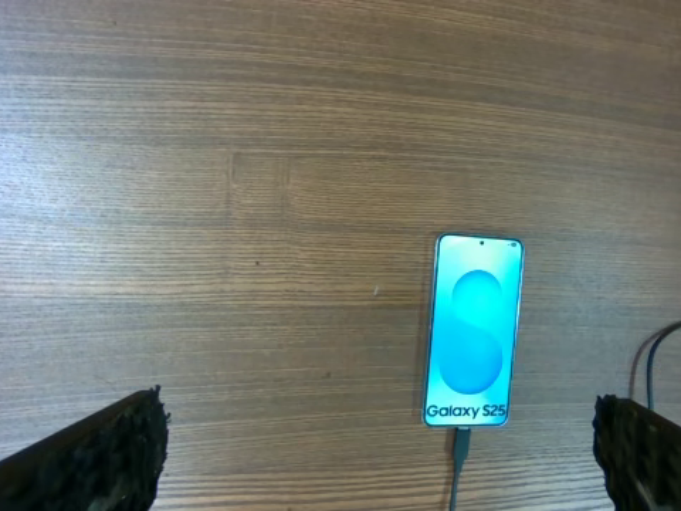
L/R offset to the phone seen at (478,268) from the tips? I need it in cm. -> For the phone seen at (478,268): 6.7 centimetres right.
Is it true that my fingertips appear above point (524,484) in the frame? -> Yes.
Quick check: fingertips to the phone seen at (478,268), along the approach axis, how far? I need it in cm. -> 23.7 centimetres in the pointing direction.
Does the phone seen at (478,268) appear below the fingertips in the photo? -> No.
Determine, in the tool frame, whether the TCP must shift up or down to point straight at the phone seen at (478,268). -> The gripper should go down.
